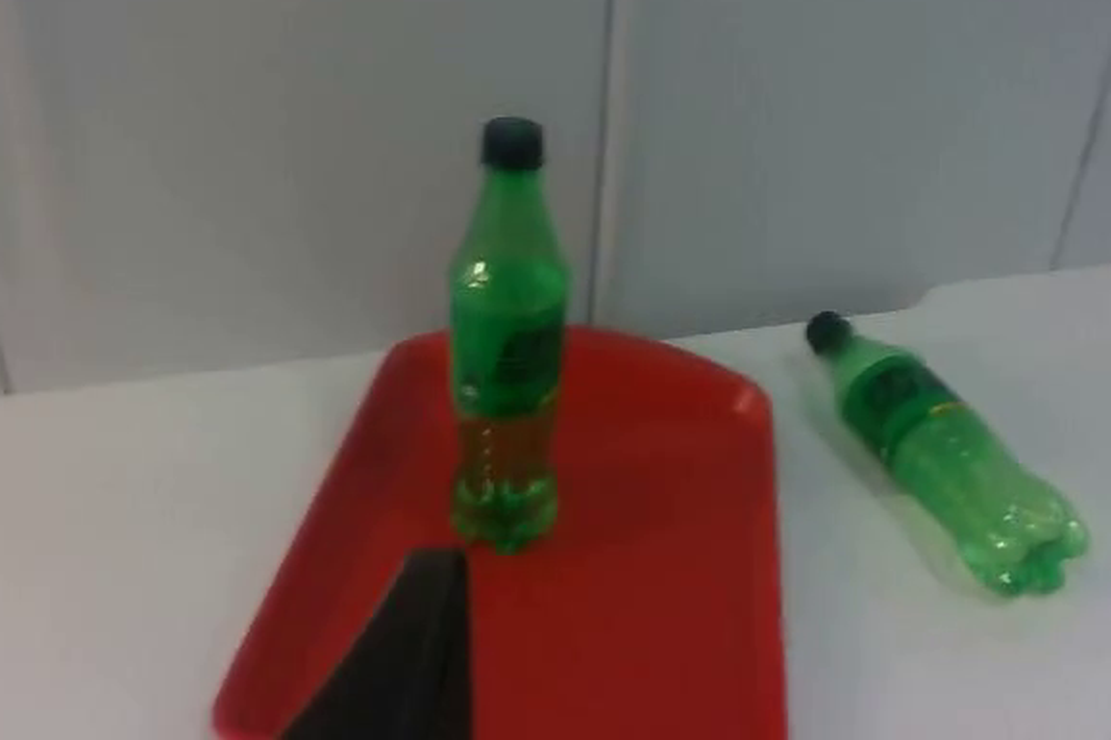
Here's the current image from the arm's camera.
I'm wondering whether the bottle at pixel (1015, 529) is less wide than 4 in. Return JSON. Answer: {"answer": true}
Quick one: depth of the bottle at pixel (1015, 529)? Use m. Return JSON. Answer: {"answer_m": 0.611}
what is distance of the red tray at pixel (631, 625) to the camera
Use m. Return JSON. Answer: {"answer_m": 0.599}
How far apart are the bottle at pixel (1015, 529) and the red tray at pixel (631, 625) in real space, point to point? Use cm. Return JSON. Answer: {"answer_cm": 20.4}
